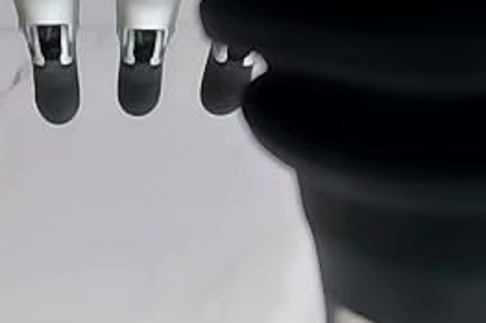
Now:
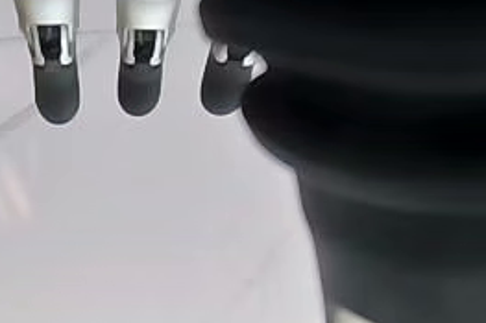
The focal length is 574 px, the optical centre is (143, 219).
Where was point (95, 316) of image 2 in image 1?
[54, 322]
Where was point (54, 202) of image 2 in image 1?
[12, 204]
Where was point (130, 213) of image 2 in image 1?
[93, 216]
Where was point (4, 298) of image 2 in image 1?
out of view
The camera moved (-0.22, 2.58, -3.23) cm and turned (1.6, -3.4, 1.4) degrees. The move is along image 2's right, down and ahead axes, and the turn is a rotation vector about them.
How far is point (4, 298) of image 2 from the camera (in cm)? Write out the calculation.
In image 1: out of view, so can't triangulate
Depth ≈ 73.5 cm
